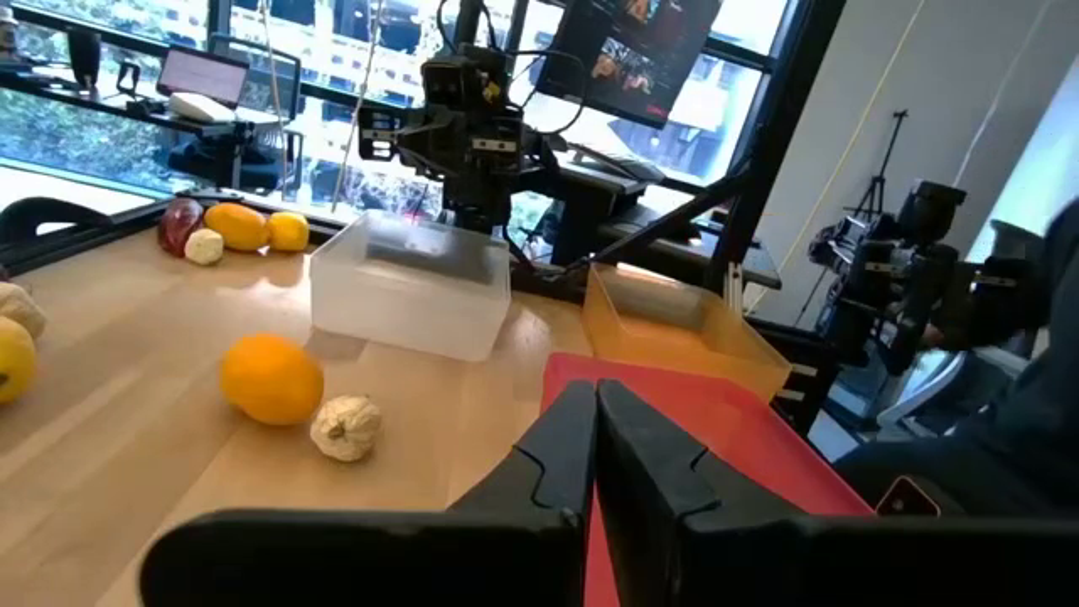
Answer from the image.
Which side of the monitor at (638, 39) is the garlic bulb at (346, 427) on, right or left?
left
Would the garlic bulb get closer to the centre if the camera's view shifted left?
yes
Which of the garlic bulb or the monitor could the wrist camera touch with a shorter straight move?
the garlic bulb
